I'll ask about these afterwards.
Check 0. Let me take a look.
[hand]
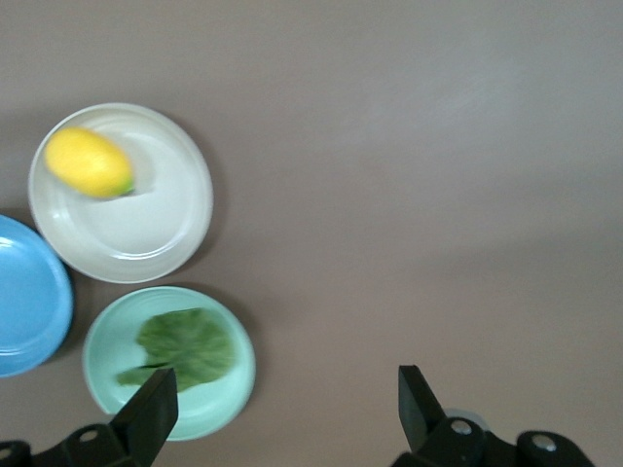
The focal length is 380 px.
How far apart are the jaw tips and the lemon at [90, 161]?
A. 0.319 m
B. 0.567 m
A.
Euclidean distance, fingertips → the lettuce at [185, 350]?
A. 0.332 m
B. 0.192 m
A.
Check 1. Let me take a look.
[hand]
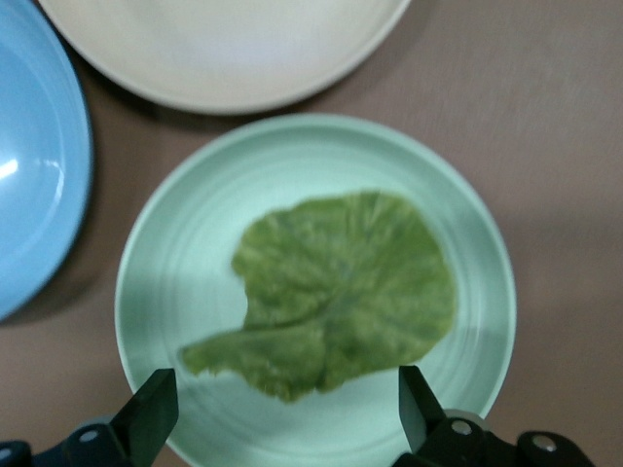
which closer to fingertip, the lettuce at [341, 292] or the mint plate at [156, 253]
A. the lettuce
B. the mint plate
A.
